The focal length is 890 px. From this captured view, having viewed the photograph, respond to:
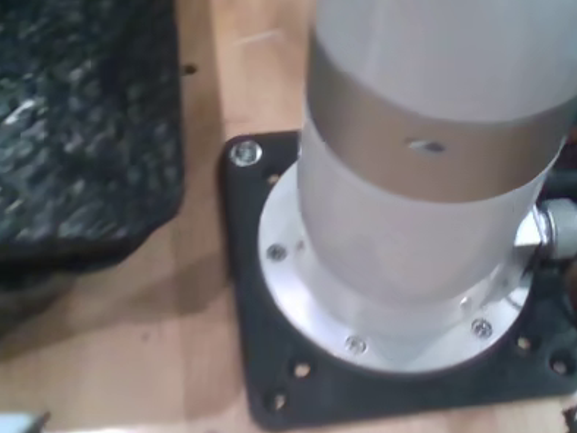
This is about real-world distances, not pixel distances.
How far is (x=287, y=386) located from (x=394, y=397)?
44 millimetres

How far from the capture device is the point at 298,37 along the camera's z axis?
1.559ft

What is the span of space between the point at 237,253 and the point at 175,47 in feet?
0.31

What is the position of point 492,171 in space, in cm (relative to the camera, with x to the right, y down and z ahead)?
(6.3, -1.4, 27.2)

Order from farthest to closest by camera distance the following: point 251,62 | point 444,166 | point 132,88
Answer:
1. point 251,62
2. point 132,88
3. point 444,166

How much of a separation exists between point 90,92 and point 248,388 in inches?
5.22

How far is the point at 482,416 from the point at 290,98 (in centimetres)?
18.3

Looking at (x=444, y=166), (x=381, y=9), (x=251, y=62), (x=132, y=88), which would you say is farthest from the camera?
(x=251, y=62)

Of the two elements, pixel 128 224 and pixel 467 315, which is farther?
pixel 467 315

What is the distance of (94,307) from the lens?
15.34 inches

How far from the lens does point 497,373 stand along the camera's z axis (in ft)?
1.23

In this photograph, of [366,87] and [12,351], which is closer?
[366,87]

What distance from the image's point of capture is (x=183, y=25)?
0.48 meters

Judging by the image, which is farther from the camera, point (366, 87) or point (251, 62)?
point (251, 62)

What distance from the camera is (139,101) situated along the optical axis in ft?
1.10

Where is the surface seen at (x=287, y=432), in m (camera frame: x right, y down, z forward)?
(0.000, 0.086, 0.361)

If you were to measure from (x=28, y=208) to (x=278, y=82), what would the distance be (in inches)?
7.37

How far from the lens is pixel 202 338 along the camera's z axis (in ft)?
1.25

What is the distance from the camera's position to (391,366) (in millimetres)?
362

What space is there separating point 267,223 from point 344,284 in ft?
0.19

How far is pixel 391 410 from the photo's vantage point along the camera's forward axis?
364 mm

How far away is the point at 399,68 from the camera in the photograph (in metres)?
0.24

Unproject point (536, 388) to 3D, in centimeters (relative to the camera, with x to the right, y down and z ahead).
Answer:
(10.3, 7.2, 37.1)
